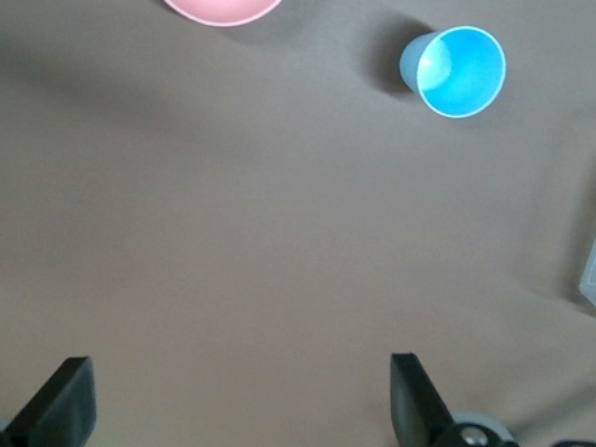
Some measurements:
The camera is 49.2 centimetres above the tabletop.
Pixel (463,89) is 4.1 centimetres above the tabletop.
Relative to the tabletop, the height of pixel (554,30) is 0.0 centimetres.
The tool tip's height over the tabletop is 35.6 centimetres.
